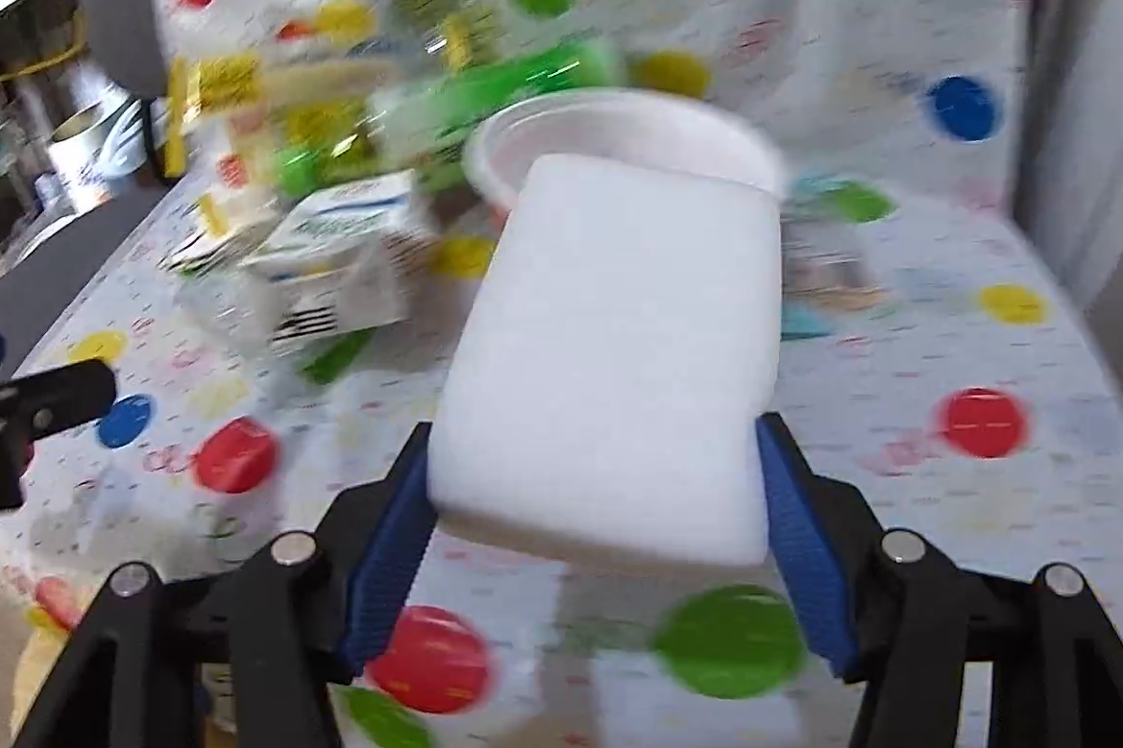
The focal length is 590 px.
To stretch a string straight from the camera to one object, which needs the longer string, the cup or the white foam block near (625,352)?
The cup.
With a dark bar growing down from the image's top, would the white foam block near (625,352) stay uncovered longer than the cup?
Yes.
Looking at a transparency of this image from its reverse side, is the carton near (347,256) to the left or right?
Right.
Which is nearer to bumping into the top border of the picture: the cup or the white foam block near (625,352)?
The cup.
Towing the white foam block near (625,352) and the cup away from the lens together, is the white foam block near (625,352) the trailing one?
Yes.
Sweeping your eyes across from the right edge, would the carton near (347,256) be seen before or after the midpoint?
After.
